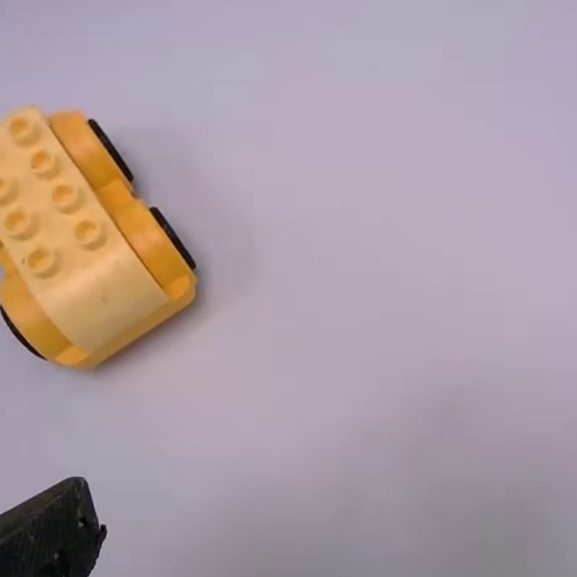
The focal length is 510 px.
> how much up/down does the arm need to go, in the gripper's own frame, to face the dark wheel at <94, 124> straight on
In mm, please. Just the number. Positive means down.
-56
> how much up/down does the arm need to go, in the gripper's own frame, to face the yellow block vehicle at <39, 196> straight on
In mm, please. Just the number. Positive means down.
-38
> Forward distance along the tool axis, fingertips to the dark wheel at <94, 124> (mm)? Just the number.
127
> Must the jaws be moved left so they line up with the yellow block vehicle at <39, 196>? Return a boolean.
True
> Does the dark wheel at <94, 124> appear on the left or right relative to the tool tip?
left
